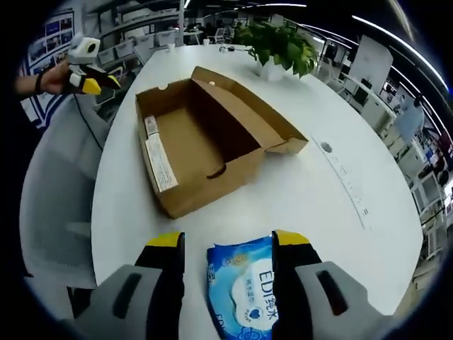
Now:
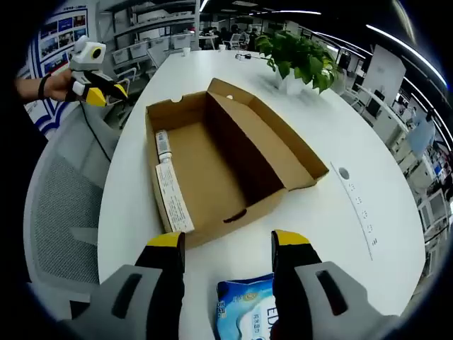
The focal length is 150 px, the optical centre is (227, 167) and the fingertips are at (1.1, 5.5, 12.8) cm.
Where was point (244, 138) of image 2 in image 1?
[226, 113]
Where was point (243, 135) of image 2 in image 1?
[225, 111]
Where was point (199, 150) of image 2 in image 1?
[184, 130]
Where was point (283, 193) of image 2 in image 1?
[263, 158]
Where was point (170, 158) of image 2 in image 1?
[158, 136]
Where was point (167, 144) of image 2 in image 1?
[155, 126]
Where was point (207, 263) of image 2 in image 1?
[195, 229]
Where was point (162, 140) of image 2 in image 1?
[150, 123]
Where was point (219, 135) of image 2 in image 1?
[202, 116]
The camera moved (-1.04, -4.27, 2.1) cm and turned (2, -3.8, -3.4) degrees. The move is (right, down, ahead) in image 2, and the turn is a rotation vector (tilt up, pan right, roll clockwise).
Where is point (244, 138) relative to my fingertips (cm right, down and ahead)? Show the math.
In image 1: (226, 113)
Lens distortion: too large to triangulate
Depth ≈ 24.0 cm
Right of the camera = (x - centre x) * depth / focal length = (244 - 227) * 24.0 / 150 = 2.7 cm
Down from the camera = (y - centre y) * depth / focal length = (138 - 167) * 24.0 / 150 = -4.6 cm
From the fingertips = (right, down, depth) - fingertips = (2.7, -4.6, 24.0) - (1.1, 5.5, 12.8) = (1.6, -10.1, 11.2) cm
Would closing now pinch that exact spot? no
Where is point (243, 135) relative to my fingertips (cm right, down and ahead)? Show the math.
In image 1: (225, 111)
Lens distortion: too large to triangulate
Depth ≈ 24.0 cm
Right of the camera ≈ 2.7 cm
Down from the camera ≈ -5.2 cm
From the fingertips = (right, down, depth) - fingertips = (2.7, -5.2, 24.0) - (1.1, 5.5, 12.8) = (1.6, -10.7, 11.2) cm
Would closing now pinch that exact spot? no
